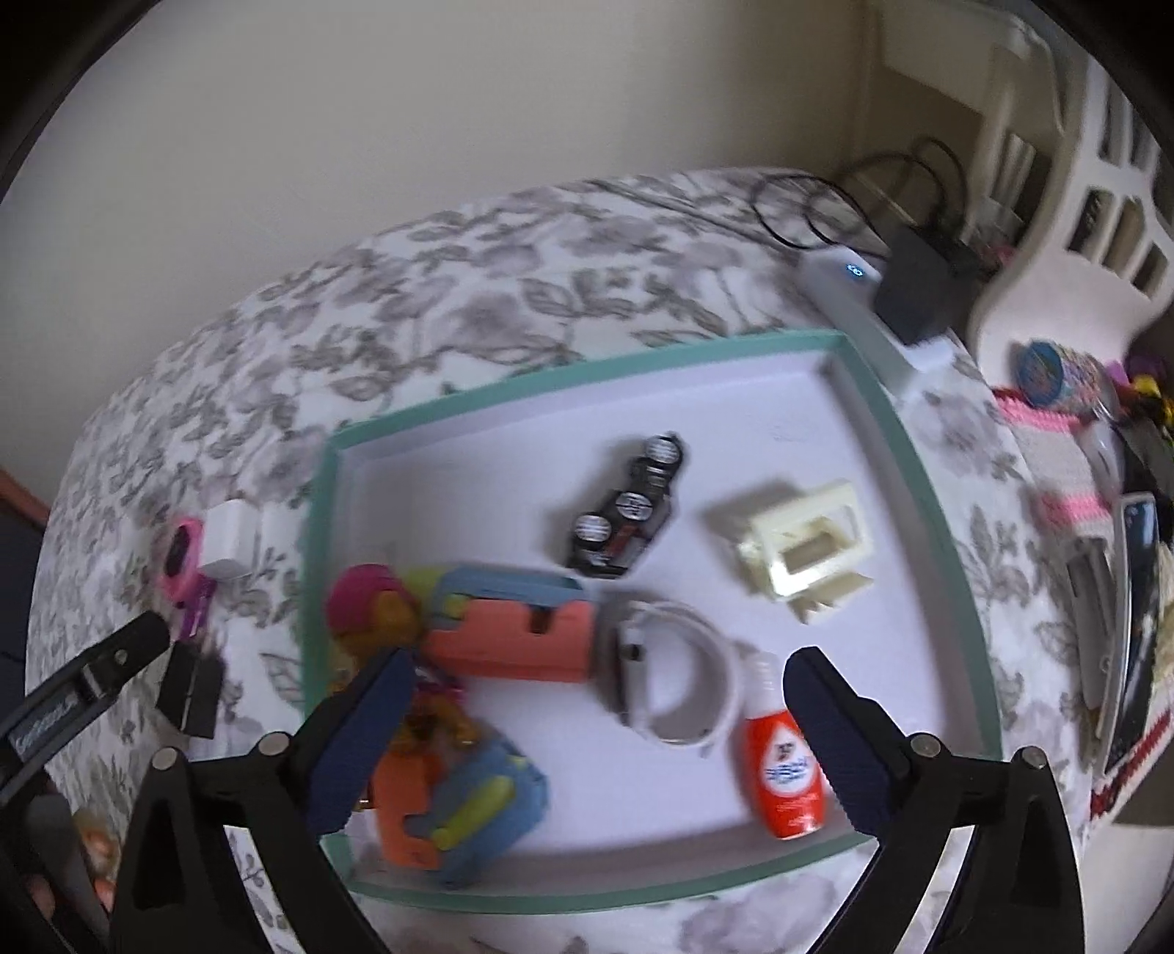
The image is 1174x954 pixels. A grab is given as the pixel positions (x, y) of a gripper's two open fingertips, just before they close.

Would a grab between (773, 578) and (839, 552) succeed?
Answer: No

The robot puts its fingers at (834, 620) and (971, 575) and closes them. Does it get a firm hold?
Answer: No

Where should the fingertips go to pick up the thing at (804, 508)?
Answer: [[718, 599], [880, 533]]

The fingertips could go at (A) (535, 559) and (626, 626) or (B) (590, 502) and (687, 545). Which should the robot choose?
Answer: B

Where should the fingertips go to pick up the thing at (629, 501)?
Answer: [[596, 496], [684, 551]]

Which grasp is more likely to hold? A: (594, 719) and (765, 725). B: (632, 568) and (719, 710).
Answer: A

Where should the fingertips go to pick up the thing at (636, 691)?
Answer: [[594, 682], [762, 669]]

